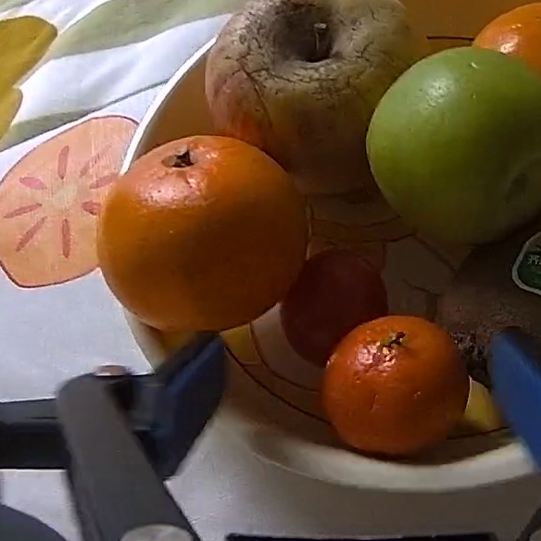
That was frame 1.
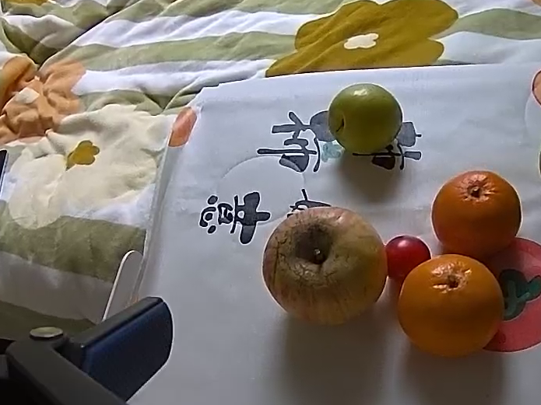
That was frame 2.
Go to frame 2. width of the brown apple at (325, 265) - 0.07 meters
